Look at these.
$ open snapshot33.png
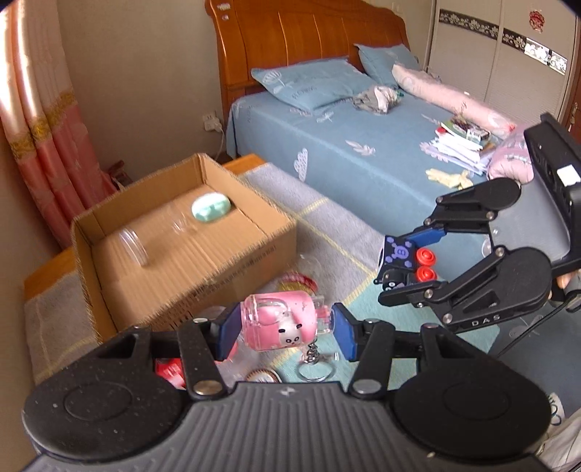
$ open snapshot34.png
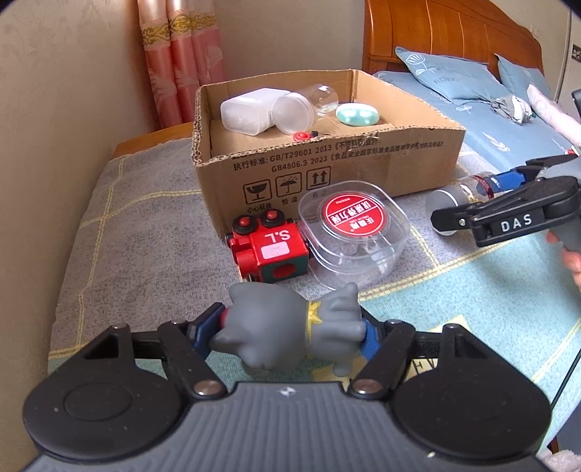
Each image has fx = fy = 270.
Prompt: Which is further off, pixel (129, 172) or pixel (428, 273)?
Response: Looks like pixel (129, 172).

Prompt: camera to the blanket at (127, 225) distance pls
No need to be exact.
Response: Looks like 237 mm.

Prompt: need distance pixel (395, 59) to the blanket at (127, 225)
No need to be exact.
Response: Best guess: 1351 mm.

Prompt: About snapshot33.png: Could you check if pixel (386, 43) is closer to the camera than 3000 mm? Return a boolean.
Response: True

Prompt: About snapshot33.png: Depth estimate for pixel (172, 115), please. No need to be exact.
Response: 1191 mm, roughly.

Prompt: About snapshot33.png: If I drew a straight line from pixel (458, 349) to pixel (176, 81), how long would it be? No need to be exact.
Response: Around 1444 mm, point to point.

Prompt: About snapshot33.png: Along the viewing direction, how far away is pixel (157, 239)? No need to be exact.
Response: Pixel (157, 239) sits about 375 mm away.

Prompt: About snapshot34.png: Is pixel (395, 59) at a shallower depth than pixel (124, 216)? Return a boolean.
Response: False

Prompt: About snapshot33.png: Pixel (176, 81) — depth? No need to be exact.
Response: Roughly 1083 mm from the viewpoint.

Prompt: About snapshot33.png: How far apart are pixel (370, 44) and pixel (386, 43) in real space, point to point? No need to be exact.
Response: It's about 216 mm.

